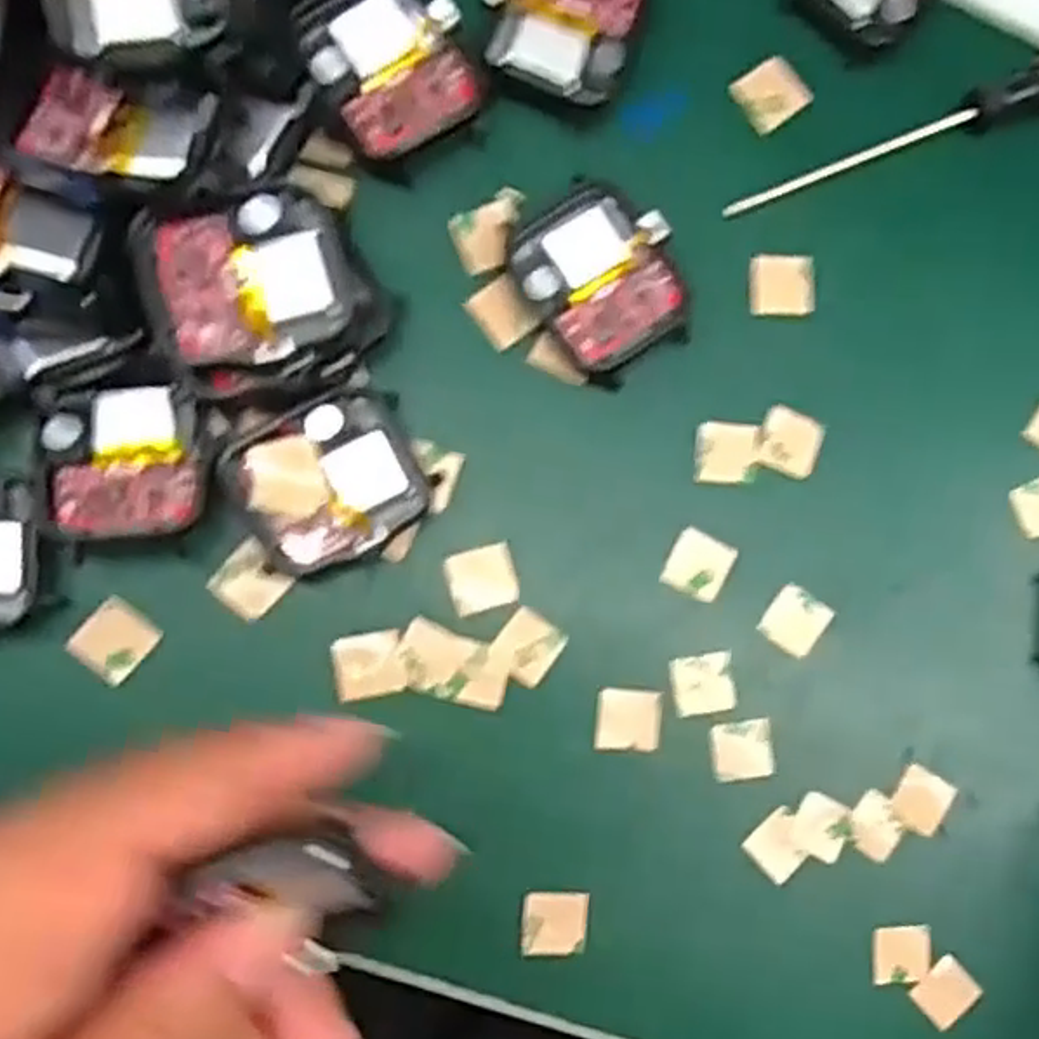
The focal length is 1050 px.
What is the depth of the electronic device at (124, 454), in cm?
24.7
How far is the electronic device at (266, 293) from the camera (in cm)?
23.7
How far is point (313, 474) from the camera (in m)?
0.252
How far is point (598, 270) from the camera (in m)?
0.265
